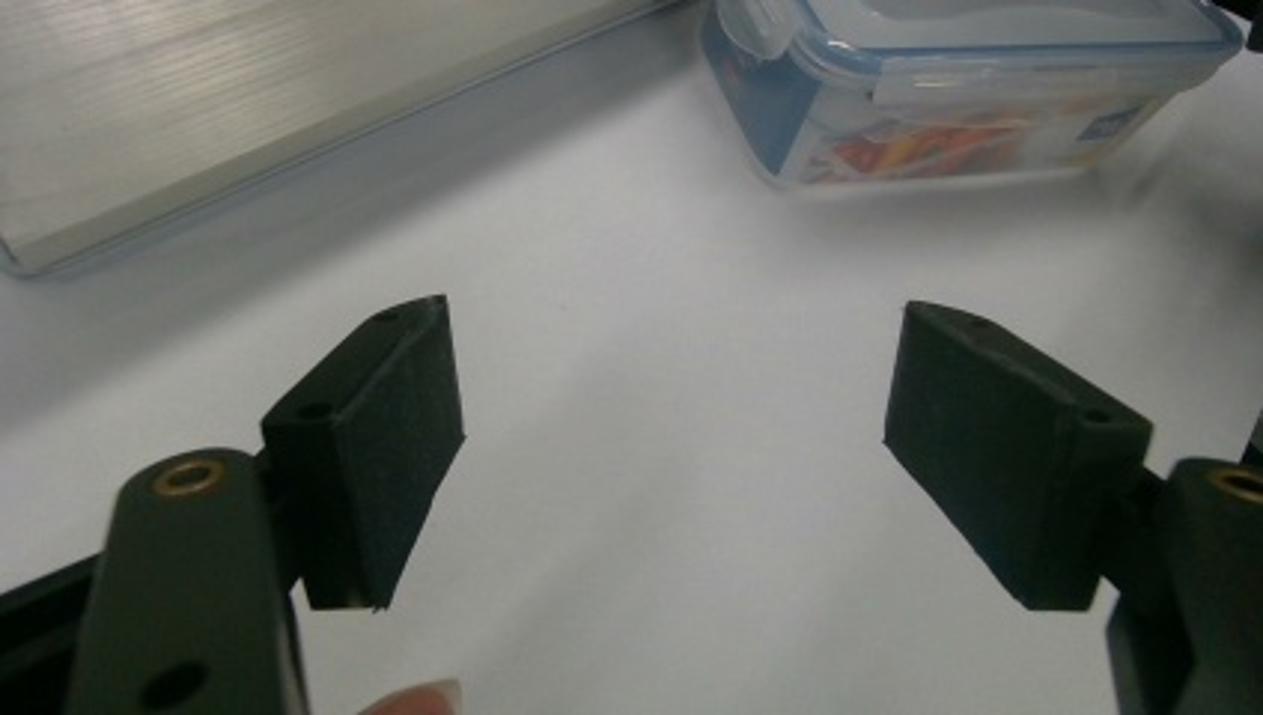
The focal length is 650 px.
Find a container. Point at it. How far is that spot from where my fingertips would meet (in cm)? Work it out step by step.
Where the fingertips would meet: at (660, 329), depth ~ 10.8 cm
Container: at (951, 90), depth ~ 22.5 cm
Ahead = object depth - fingertip depth = 22.5 - 10.8 = 11.7 cm
Right of the fingertips ~ 10.7 cm
Down from the fingertips ~ -8.9 cm
Total distance = sqrt(ahead**2 + right**2 + down**2) = sqrt(11.7**2 + 10.7**2 + (-8.9)**2) = 18.2 cm
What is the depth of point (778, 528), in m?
0.19
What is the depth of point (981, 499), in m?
0.09
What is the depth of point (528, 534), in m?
0.18
